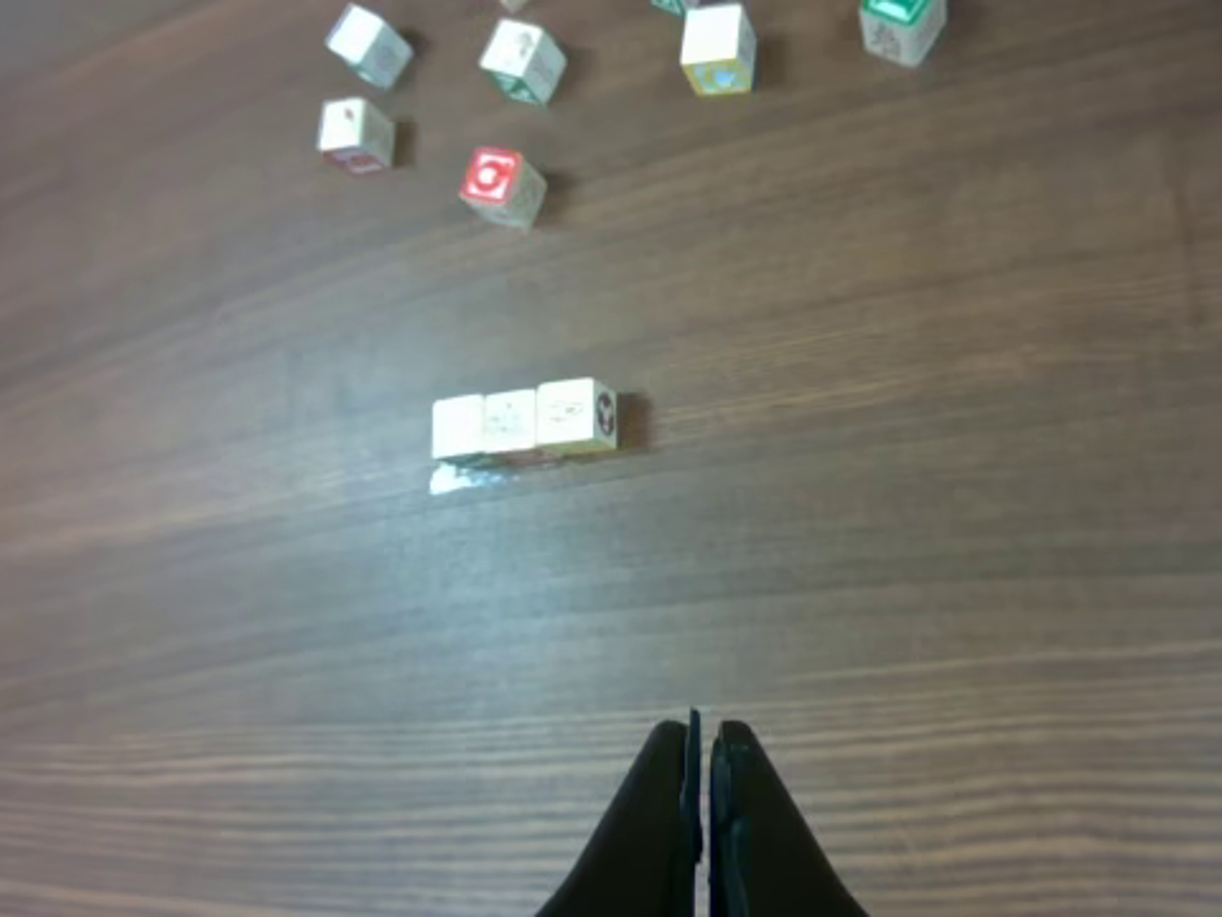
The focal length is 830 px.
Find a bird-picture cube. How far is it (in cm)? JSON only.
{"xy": [719, 36], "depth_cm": 41.3}
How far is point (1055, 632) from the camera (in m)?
0.341
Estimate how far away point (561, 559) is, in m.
0.418
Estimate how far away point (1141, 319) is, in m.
0.352
